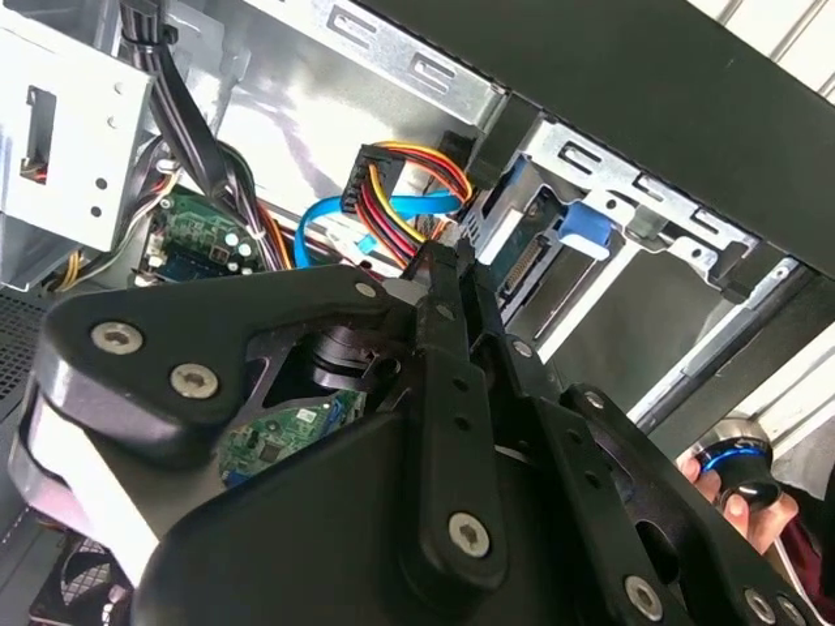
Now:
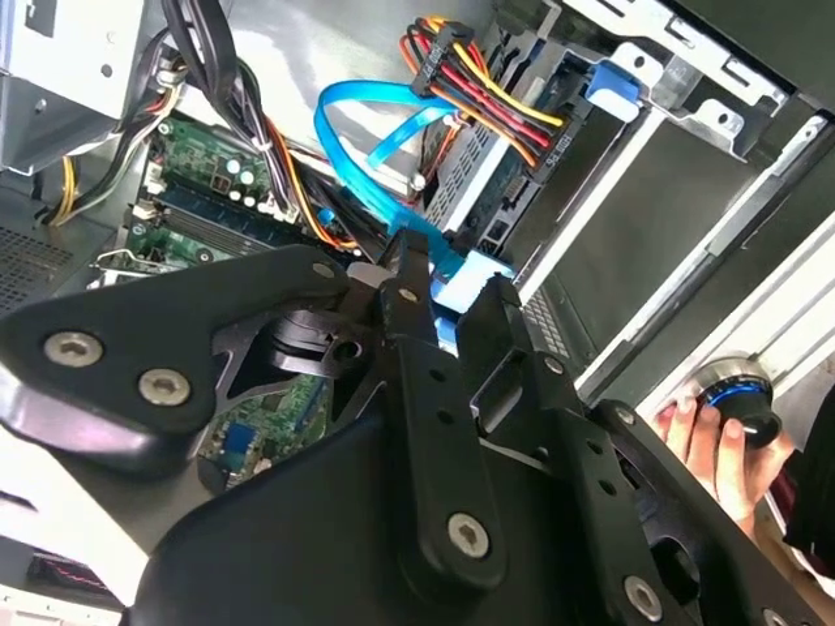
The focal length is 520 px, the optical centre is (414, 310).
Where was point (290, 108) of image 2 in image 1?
[289, 182]
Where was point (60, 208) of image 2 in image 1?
[65, 277]
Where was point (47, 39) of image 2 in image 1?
[41, 186]
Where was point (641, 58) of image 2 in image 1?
[612, 201]
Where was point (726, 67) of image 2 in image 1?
[694, 216]
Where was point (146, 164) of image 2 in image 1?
[148, 236]
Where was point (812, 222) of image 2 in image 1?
[786, 354]
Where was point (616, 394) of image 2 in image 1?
hidden
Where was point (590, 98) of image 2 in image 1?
[561, 238]
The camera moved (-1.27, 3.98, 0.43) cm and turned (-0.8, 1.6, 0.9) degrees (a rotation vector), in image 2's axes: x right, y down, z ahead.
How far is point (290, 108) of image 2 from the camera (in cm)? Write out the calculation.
Match in image 1: (289, 182)
Lens distortion: small
Without the rotation = (289, 182) rotated by (0.8, -1.6, -0.9) degrees = (271, 175)
Disparity in y = 175 - 108 = 67 px
Pixels from centre = 175 - 310 = -135 px
Depth = (focal length × move down - pixels from centre × move ahead) / disparity = (520 × 3.98 - (-135) × 0.43) / 67 = (2069.6 - (-58.05)) / 67 = 2127.65 / 67 = 31.8 cm
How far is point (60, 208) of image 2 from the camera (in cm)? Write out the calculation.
Match in image 1: (65, 277)
Lens distortion: small
Without the rotation = (65, 277) rotated by (0.8, -1.6, -0.9) degrees = (43, 275)
Disparity in y = 275 - 208 = 67 px
Pixels from centre = 275 - 310 = -35 px
Depth = (focal length × move down - pixels from centre × move ahead) / disparity = (520 × 3.98 - (-35) × 0.43) / 67 = (2069.6 - (-15.05)) / 67 = 2084.65 / 67 = 31.1 cm
